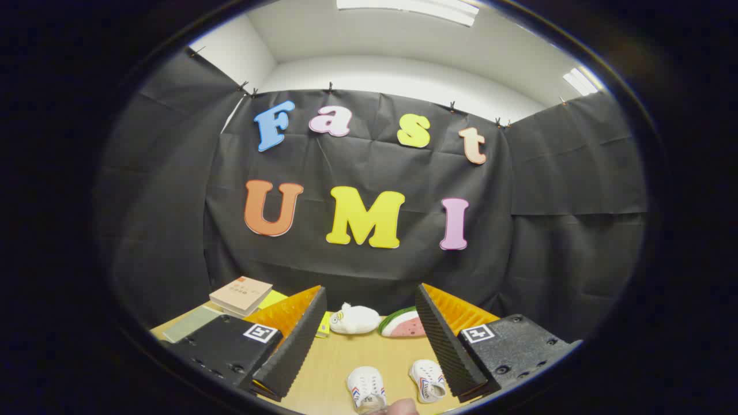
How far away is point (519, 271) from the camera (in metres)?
0.740

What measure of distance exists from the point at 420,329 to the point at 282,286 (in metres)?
0.676

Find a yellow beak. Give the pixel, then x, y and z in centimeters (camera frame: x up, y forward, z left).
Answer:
(337, 317), at (-43.3, 55.1, 13.4)

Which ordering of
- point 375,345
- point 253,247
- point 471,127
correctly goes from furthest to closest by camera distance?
point 471,127 → point 253,247 → point 375,345

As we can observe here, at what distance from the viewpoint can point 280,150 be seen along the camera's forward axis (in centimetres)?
85.9

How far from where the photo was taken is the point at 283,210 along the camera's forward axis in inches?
32.73

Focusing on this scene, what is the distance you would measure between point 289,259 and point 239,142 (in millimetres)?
852

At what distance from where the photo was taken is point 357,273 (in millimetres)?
823

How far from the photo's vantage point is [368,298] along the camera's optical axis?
2.660ft

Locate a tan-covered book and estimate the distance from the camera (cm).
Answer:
(241, 294), 47.5 cm

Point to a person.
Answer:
[402, 407]

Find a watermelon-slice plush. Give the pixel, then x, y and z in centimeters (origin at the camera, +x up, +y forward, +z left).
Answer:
[404, 324], at (-44.7, 51.9, -10.3)

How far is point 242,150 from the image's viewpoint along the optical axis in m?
0.831

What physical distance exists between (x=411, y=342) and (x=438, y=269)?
467 millimetres

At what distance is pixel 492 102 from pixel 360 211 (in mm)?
1406

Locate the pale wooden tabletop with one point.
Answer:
[334,363]

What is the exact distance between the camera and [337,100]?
903 millimetres

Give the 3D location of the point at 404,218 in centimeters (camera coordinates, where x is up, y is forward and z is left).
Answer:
(-3.5, 87.4, -14.2)

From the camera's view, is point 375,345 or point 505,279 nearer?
point 375,345

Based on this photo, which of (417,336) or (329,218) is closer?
(417,336)

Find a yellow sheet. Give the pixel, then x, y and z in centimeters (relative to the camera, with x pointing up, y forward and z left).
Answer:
[272, 299], at (-36.9, 53.0, 37.4)

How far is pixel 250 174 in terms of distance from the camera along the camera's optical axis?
0.835 meters

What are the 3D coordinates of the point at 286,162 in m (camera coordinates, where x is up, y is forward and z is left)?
(0.295, 0.858, 0.455)
